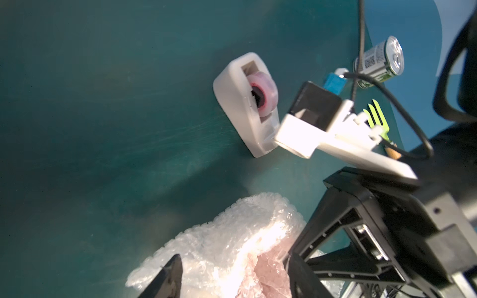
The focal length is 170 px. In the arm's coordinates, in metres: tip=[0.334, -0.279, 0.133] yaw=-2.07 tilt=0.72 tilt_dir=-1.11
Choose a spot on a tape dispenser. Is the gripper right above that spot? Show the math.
Tape dispenser: pixel (245, 103)
Spot straight below the gripper: (192, 207)
Offset right in the picture: about 0.048 m
Offset up in the picture: about 0.113 m
Picture right, in the arm's axes = (cos(yaw), sin(yaw)) = (cos(-2.07), sin(-2.07)) = (-0.479, -0.878)
Picture up, in the arm's axes = (-sin(yaw), cos(yaw)) = (0.878, -0.479)
Move = offset right * picture right + offset up * picture up = 0.048 * (-0.479, -0.878) + 0.113 * (0.878, -0.479) = (0.076, -0.096) m
Target = tip + move = (0.334, -0.279) + (0.076, -0.096) = (0.410, -0.375) m
Distance to move = sqrt(0.076^2 + (-0.096)^2) = 0.122 m
Lined up (within 0.02 m)? 0.122 >= 0.02, so no
